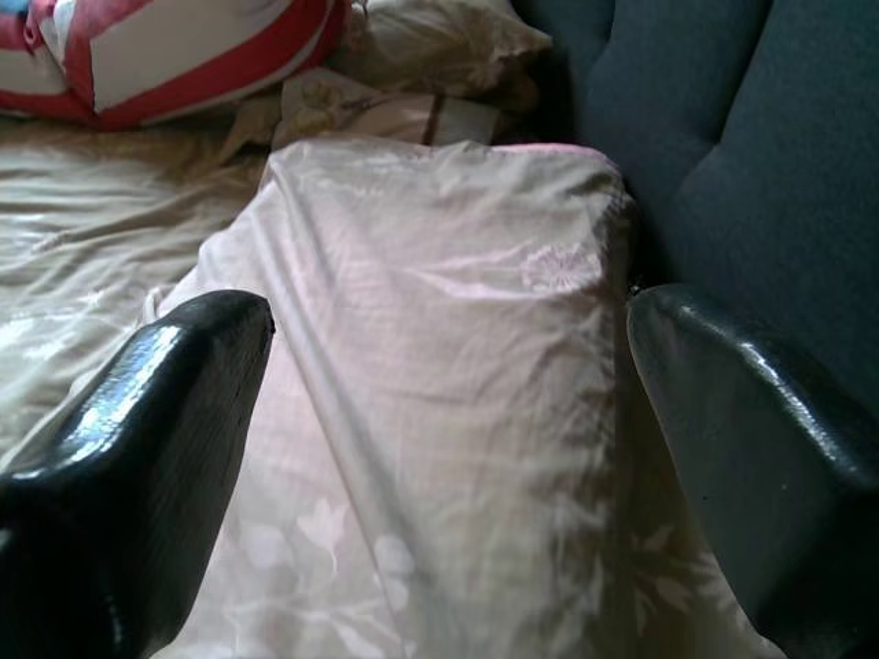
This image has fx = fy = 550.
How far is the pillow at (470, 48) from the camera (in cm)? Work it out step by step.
Physical size ~ 26.1 cm
Opposite edges: (339, 48), (545, 48)
Size in the image = 545 - 339 = 206 px
Distance = focal length * physical size / size in the image = 550 * 26.1 / 206 = 69.7 cm
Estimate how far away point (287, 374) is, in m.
0.340
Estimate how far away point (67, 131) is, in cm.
81.4
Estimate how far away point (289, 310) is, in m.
0.382
